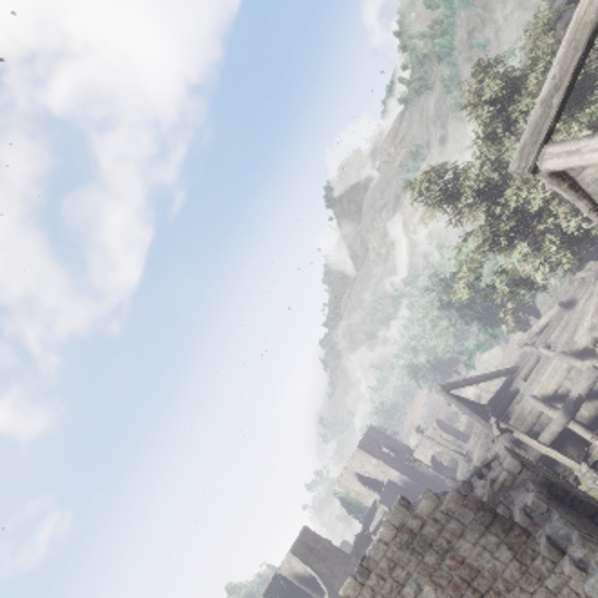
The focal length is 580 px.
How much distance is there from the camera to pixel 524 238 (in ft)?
77.7

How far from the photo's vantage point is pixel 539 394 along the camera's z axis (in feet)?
92.4

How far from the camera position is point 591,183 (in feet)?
37.8

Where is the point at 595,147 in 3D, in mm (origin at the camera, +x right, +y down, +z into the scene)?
(4299, -2154, 9840)

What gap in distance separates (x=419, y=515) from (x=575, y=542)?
3.99m

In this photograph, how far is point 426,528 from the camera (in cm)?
1524

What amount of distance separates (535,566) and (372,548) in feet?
12.8

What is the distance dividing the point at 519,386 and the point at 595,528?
18.8m

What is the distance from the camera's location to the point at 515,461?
48.1 ft

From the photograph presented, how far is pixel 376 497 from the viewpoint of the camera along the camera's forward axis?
64461 millimetres

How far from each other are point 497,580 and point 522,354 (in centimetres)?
2357

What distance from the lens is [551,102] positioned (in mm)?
10887

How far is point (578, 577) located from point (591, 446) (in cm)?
1657

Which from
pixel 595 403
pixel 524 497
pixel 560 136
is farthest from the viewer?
pixel 595 403

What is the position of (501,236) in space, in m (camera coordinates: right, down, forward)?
(7.22, -2.10, 23.39)

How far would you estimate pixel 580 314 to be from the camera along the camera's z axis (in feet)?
95.5

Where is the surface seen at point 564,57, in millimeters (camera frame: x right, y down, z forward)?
(4192, -3837, 10870)

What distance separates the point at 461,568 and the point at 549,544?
335cm

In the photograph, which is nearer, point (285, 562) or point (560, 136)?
point (560, 136)

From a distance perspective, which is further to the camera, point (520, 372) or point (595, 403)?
point (520, 372)

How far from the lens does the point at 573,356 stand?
87.9ft

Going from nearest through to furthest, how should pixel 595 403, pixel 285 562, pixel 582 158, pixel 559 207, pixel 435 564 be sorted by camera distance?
pixel 582 158
pixel 435 564
pixel 559 207
pixel 595 403
pixel 285 562
